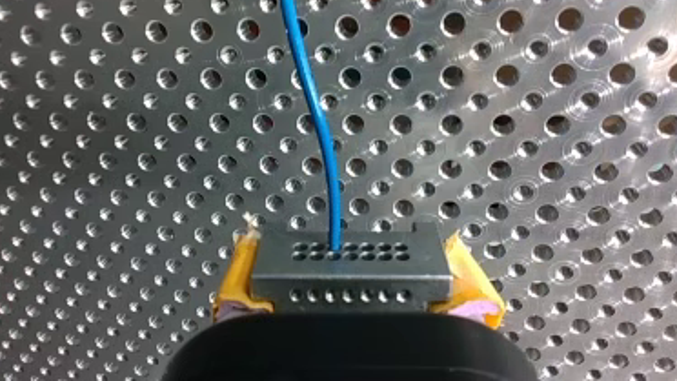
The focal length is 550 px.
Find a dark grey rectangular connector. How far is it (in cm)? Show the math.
Position in the image: (386, 276)
Edges: (255, 267), (448, 267)
Apparent size = 448 − 255 = 193 px
Actual size ≈ 4.3 cm
Depth = focal length × actual size / apparent size = 550 × 4.3 / 193 = 12.3 cm
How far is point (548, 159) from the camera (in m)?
0.221
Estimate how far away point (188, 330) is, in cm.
30.8
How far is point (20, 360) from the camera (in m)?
0.349
